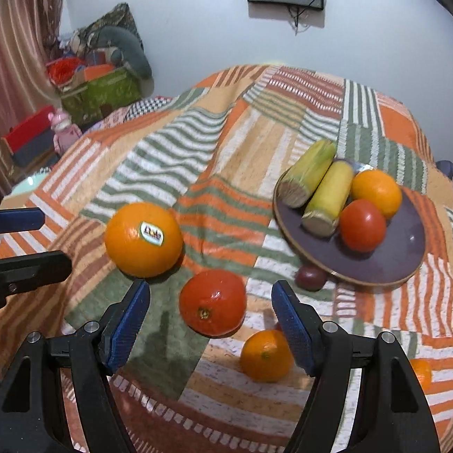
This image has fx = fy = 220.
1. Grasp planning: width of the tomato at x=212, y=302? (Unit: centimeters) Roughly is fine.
4 centimeters
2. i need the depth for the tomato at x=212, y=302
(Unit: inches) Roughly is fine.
5 inches
